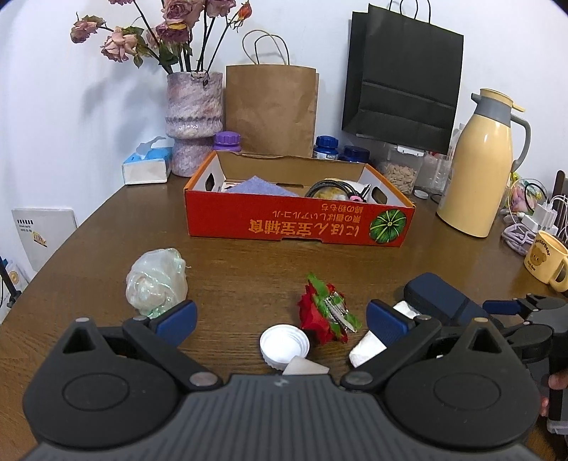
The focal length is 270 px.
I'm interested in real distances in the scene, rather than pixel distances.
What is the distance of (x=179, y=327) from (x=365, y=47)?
1.944ft

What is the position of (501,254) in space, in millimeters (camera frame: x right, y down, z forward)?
(454, 38, 410)

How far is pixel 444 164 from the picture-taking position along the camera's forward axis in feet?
2.134

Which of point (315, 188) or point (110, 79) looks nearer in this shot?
point (315, 188)

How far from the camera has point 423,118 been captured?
50.6 cm

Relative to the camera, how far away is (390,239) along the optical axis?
38.0cm

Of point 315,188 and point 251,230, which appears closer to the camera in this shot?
point 251,230

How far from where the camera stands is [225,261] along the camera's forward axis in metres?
0.322

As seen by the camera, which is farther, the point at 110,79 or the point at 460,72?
the point at 110,79

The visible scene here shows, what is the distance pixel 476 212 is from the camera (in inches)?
17.09

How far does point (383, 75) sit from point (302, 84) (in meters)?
0.180

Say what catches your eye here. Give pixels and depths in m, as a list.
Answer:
- brown wooden table [248,269]: 0.313 m
- white ribbed plastic bottle cap [284,346]: 0.206 m
- grey lid [493,110]: 0.354 m

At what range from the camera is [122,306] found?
23.5 cm

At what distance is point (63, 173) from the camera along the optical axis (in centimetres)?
63.2

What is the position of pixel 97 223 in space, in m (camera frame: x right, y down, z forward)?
(-0.313, -0.023, 0.369)

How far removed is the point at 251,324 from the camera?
0.797 ft

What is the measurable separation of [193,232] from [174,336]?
26.3 cm

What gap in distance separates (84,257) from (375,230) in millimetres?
417
